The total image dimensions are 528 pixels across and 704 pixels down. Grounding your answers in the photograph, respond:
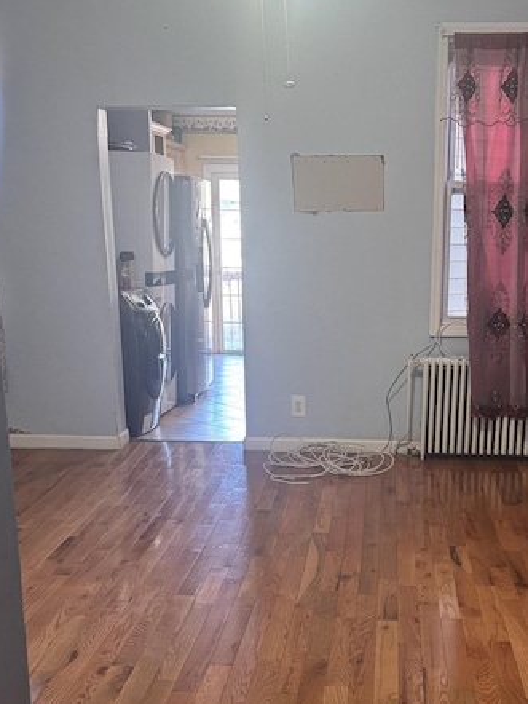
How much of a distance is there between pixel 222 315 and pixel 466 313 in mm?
4633

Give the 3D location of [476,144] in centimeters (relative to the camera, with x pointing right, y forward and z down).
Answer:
(116, 497, -112)

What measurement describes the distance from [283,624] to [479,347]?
96.0 inches

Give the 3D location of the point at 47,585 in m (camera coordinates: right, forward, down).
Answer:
(-0.87, 3.59, 0.94)

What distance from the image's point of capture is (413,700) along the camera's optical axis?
2599 millimetres

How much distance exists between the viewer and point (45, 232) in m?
5.58

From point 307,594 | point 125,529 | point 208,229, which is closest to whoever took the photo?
point 307,594

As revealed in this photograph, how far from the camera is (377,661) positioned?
285 centimetres

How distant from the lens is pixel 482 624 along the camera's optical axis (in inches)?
122

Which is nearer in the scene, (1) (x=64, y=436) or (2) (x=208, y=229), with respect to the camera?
(1) (x=64, y=436)

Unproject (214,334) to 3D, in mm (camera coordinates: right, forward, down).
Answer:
(-505, 9493, -166)

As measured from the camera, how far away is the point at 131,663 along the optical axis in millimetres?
2897

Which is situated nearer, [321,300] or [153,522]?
[153,522]

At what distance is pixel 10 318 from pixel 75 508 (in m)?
1.60

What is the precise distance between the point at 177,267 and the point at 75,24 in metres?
2.22

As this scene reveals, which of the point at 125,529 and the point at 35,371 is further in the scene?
the point at 35,371

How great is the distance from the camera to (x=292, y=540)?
4.01 meters

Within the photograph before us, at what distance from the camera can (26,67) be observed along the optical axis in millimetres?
5477

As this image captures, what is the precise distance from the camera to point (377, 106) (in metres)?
5.20

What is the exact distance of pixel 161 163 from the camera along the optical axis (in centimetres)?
658

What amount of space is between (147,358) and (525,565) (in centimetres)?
312

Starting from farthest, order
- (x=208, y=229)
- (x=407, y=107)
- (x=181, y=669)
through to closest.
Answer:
(x=208, y=229)
(x=407, y=107)
(x=181, y=669)

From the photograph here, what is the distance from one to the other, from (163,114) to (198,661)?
6227 mm
